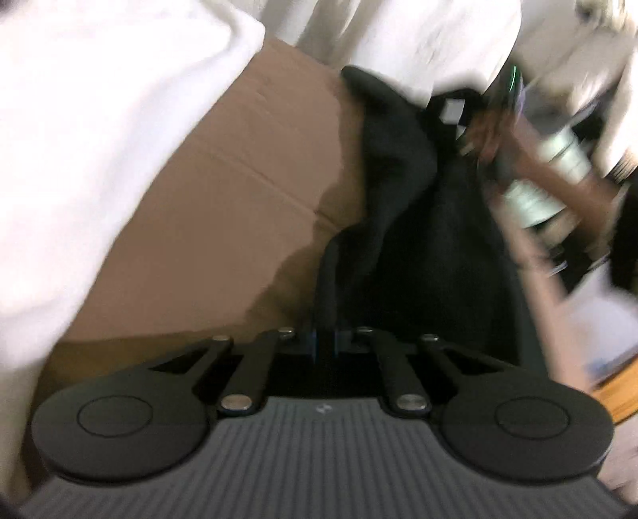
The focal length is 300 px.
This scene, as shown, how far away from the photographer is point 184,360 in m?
0.086

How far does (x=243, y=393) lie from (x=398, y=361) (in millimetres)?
46

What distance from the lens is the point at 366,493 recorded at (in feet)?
0.135

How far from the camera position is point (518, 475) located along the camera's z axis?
38 millimetres

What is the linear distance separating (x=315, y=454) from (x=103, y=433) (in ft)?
0.160

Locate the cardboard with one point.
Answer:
(223,208)

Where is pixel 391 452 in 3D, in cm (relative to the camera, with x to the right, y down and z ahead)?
(1.4, 3.8, 5.1)

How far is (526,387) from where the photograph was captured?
62 millimetres

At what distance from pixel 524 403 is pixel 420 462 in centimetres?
3.4

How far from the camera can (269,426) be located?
0.194 ft

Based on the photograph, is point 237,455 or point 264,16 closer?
point 237,455

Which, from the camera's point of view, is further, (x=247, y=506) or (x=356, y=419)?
(x=356, y=419)

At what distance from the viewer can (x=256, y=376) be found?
0.257 feet

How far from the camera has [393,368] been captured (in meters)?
0.081

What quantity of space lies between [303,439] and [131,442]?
1.52 inches

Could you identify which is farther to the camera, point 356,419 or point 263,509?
point 356,419

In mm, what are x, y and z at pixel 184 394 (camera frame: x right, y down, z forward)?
(-36, 33, 65)

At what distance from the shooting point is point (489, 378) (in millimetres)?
69
